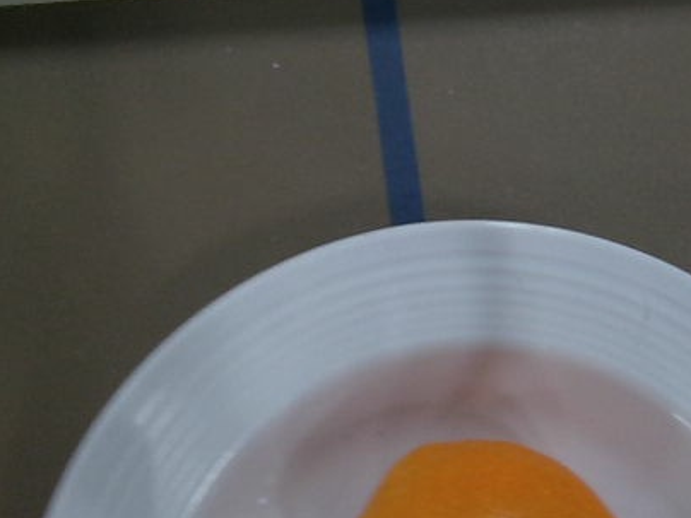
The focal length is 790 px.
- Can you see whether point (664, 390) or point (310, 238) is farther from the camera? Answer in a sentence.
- Point (310, 238) sits farther back.
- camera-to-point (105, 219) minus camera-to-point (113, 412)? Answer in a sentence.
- The gap is 4.2 cm.
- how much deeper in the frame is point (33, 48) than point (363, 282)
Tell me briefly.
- Around 4.7 cm, I think.
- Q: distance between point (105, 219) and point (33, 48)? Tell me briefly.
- approx 5.6 cm
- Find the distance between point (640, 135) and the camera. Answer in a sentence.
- The camera is 22.9 cm from point (640, 135).
